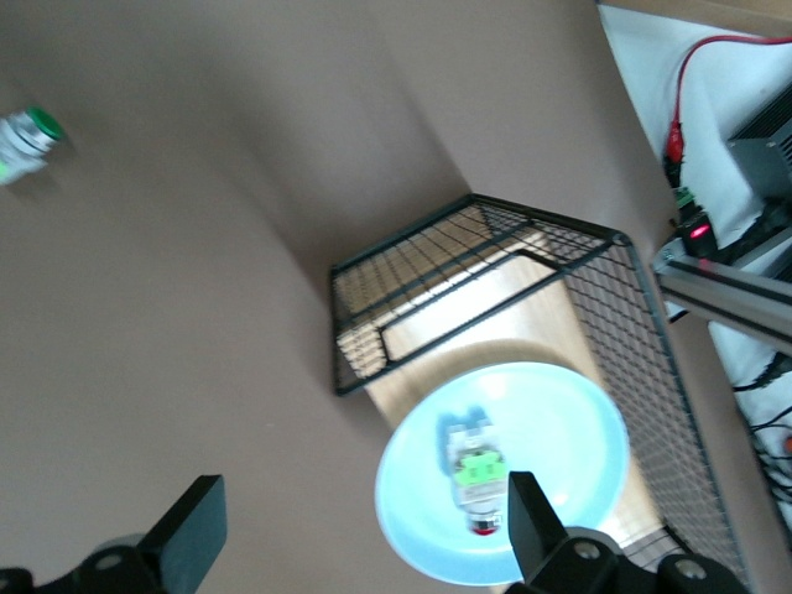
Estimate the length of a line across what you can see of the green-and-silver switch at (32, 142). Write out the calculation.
Real size ≈ 4.9 cm
Edges: (32, 108), (32, 172)
Apparent size = 172 - 108 = 64 px
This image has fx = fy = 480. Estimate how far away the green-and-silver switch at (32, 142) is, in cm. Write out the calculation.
Distance = focal length · real size / apparent size = 480 · 4.9 / 64 = 36.8 cm
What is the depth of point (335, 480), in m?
0.529
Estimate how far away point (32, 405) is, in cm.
45.6
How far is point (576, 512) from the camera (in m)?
0.374
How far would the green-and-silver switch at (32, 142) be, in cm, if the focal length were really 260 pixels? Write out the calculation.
Distance = focal length · real size / apparent size = 260 · 4.9 / 64 = 19.9 cm
